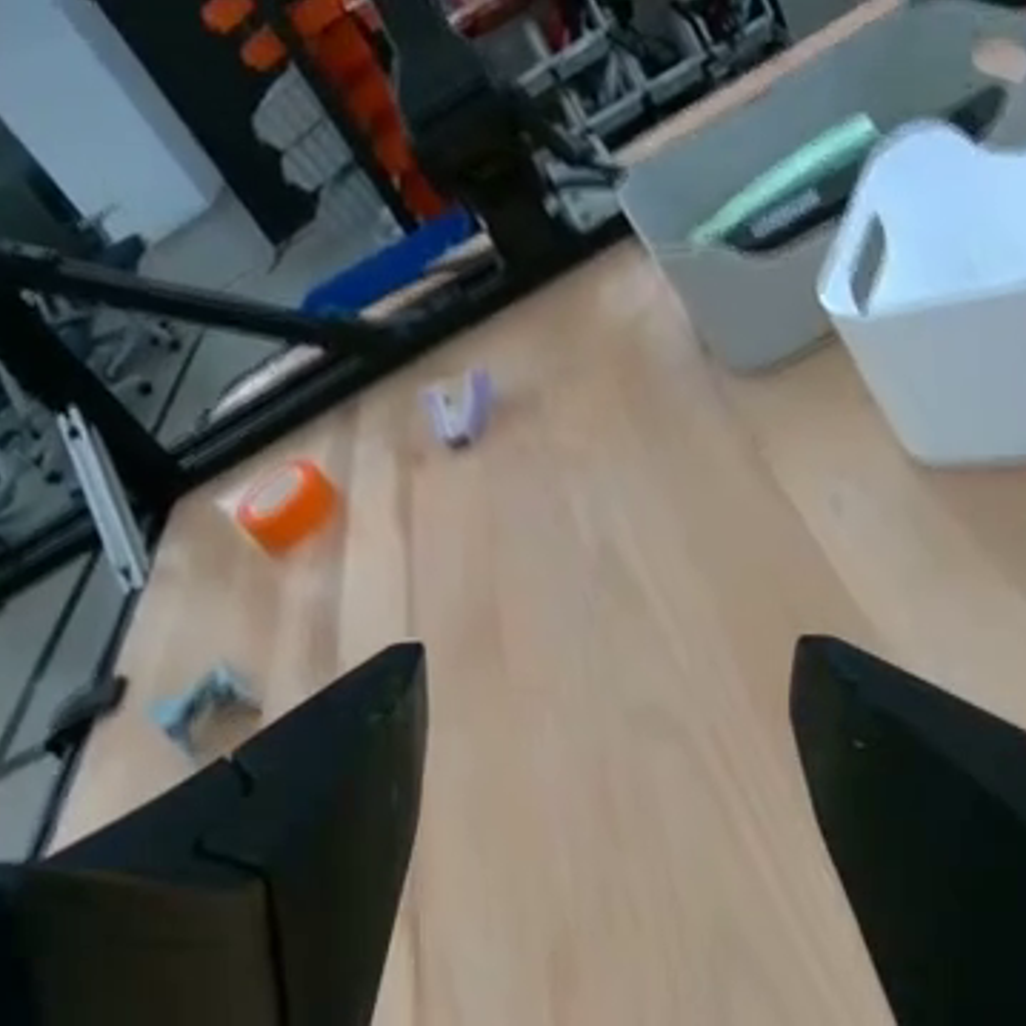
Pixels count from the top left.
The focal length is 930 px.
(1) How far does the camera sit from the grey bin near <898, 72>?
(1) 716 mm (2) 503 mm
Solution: 2
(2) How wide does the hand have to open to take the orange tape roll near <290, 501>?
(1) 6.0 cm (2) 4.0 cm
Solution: 1
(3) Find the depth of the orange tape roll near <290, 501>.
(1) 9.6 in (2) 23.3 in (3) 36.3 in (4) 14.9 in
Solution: 2
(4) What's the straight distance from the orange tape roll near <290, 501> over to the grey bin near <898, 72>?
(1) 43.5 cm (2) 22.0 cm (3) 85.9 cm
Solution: 1
